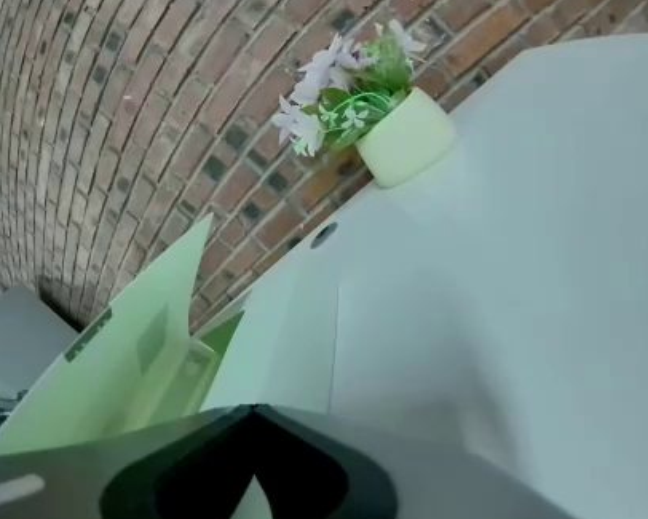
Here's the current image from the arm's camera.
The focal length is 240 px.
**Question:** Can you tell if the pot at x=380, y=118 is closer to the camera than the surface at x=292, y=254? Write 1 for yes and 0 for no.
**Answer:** 1

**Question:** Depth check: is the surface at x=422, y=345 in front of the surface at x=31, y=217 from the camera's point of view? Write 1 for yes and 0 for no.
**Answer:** 1

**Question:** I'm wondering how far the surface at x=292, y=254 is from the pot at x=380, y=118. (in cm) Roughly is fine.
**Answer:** 27 cm

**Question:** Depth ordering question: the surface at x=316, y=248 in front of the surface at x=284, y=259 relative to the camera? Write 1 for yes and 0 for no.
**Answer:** 1

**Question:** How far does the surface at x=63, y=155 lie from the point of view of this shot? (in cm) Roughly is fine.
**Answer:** 38 cm

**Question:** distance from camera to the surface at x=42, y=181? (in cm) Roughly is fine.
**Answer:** 40 cm

